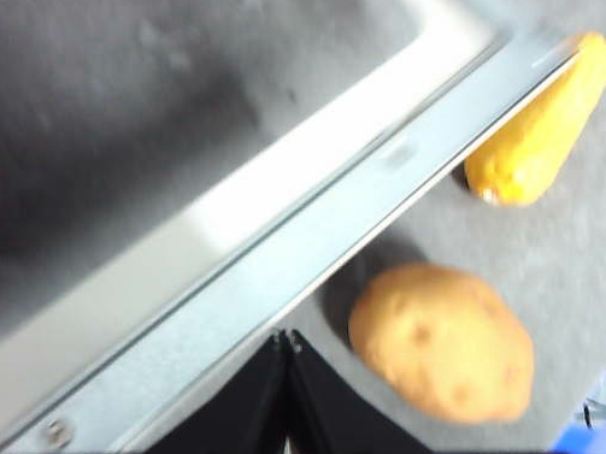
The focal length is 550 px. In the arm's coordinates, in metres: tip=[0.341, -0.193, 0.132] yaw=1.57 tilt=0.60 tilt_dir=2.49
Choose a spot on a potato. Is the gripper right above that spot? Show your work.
Potato: at (443, 340)
Going straight down, the gripper lands at: (204, 343)
Error right in the picture ≈ 0.101 m
Error up in the picture ≈ -0.002 m
Picture right, in the arm's axes = (cos(yaw), sin(yaw)) = (cos(1.57), sin(1.57)) = (0.001, 1.000)
Picture up, in the arm's axes = (-sin(yaw), cos(yaw)) = (-1.000, 0.001)
Move = error right × picture right + error up × picture up = 0.101 × (0.001, 1.000) + (-0.002) × (-1.000, 0.001) = (0.002, 0.101) m
Target = tip + move = (0.341, -0.193) + (0.002, 0.101) = (0.343, -0.092) m
Distance to move = √(0.002² + 0.101²) = 0.101 m
Lined up (within 0.02 m)? 0.101 ≥ 0.02, so no
